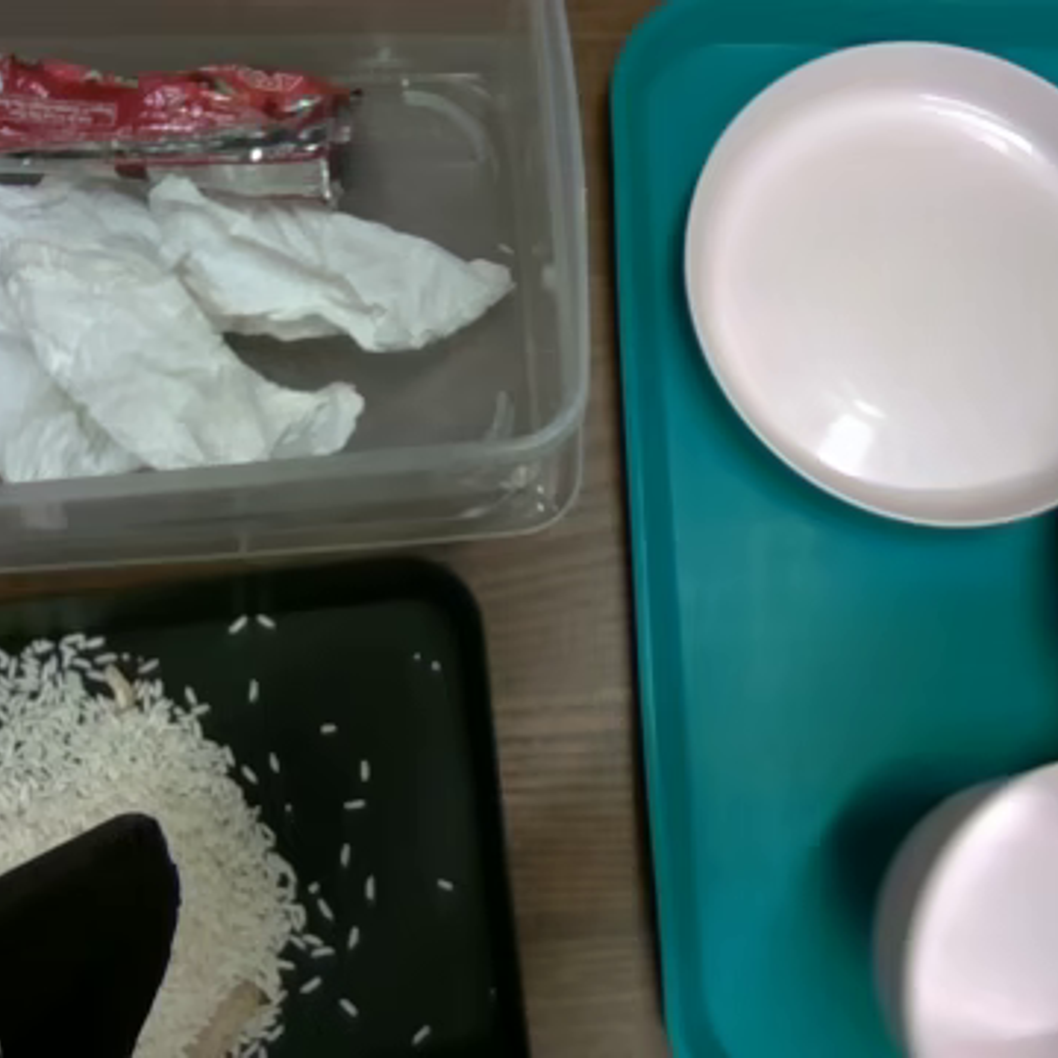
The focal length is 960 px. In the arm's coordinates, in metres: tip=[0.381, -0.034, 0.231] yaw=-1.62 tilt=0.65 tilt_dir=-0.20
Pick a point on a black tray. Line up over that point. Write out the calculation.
Black tray: pixel (368, 665)
Where the gripper would land: (552, 754)
Offset right in the image ≈ -0.063 m
Offset up in the image ≈ 0.029 m
Image right, in the arm's axes = (cos(yaw), sin(yaw)) = (cos(-1.62), sin(-1.62)) = (-0.049, -0.999)
Image up, in the arm's axes = (-sin(yaw), cos(yaw)) = (0.999, -0.049)
Move = offset right · image right + offset up · image up = -0.063 · (-0.049, -0.999) + 0.029 · (0.999, -0.049) = (0.032, 0.062) m
Target = tip + move = (0.381, -0.034) + (0.032, 0.062) = (0.413, 0.028) m
Distance to move = √(0.032² + 0.062²) = 0.070 m
Lined up to begin with (within 0.02 m)? 0.070 ≥ 0.02, so no
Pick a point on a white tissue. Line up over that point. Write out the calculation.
White tissue: pixel (295, 268)
Where the gripper would land: (552, 754)
Offset right in the image ≈ -0.085 m
Offset up in the image ≈ 0.150 m
Image right, in the arm's axes = (cos(yaw), sin(yaw)) = (cos(-1.62), sin(-1.62)) = (-0.049, -0.999)
Image up, in the arm's axes = (-sin(yaw), cos(yaw)) = (0.999, -0.049)
Move = offset right · image right + offset up · image up = -0.085 · (-0.049, -0.999) + 0.150 · (0.999, -0.049) = (0.154, 0.078) m
Target = tip + move = (0.381, -0.034) + (0.154, 0.078) = (0.535, 0.044) m
Distance to move = √(0.154² + 0.078²) = 0.173 m
Lined up to begin with (within 0.02 m)? 0.173 ≥ 0.02, so no
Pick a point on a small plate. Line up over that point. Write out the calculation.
Small plate: pixel (936, 280)
Where the gripper would land: (552, 754)
Offset right in the image ≈ 0.142 m
Offset up in the image ≈ 0.178 m
Image right, in the arm's axes = (cos(yaw), sin(yaw)) = (cos(-1.62), sin(-1.62)) = (-0.049, -0.999)
Image up, in the arm's axes = (-sin(yaw), cos(yaw)) = (0.999, -0.049)
Move = offset right · image right + offset up · image up = 0.142 · (-0.049, -0.999) + 0.178 · (0.999, -0.049) = (0.171, -0.151) m
Target = tip + move = (0.381, -0.034) + (0.171, -0.151) = (0.552, -0.185) m
Distance to move = √(0.171² + (-0.151)²) = 0.228 m
Lined up to begin with (within 0.02 m)? 0.228 ≥ 0.02, so no
